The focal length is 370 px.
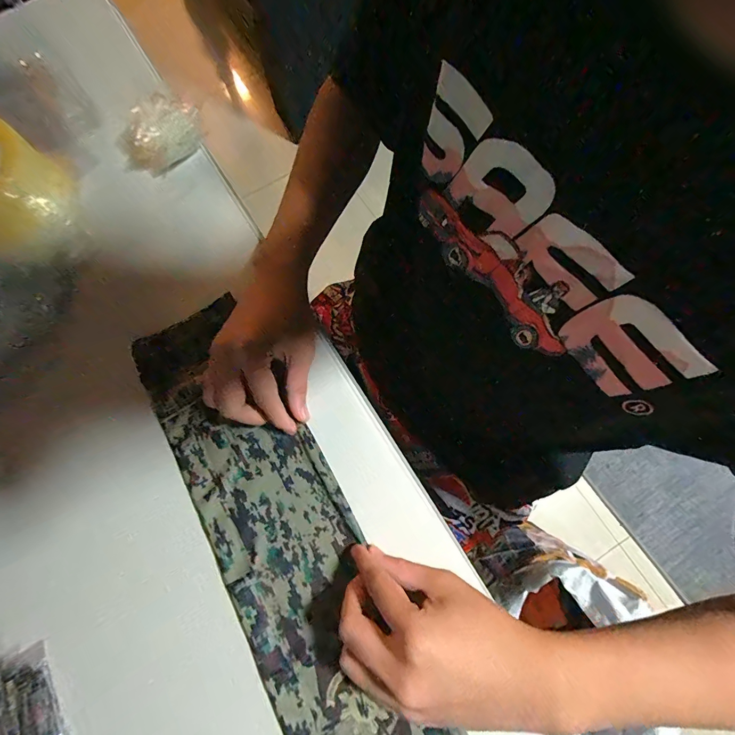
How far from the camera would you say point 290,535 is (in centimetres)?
31.5

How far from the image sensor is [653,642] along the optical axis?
25.1 cm

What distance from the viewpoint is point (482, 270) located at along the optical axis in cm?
27.5

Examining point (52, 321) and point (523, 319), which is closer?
point (523, 319)

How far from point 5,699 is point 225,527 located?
0.18 metres

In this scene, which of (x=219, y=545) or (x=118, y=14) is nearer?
(x=219, y=545)

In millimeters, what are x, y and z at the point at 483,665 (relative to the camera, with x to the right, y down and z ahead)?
(72, 185, 231)

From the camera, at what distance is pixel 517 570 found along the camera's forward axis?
563mm

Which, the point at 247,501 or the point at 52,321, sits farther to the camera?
the point at 52,321

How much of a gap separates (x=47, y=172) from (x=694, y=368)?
58.8 cm

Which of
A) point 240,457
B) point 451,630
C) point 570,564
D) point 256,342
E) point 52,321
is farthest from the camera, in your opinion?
point 570,564

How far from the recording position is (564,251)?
21.8 cm

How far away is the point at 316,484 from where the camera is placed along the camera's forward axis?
1.064ft

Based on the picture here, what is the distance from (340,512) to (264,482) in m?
0.07

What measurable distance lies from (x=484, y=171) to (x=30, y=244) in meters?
0.49

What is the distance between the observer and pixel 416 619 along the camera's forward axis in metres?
0.23

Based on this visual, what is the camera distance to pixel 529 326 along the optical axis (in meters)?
0.26

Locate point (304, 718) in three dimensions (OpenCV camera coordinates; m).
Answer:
(-0.047, 0.263, 0.279)

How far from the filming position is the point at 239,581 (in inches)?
11.96

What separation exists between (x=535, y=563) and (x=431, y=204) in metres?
0.54

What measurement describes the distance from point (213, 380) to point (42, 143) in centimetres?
40.7

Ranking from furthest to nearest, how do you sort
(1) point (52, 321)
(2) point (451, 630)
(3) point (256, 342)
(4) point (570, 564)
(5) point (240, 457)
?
(4) point (570, 564) > (1) point (52, 321) > (5) point (240, 457) > (3) point (256, 342) > (2) point (451, 630)

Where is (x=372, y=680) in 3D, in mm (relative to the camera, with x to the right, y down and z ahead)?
(3, 201, 238)
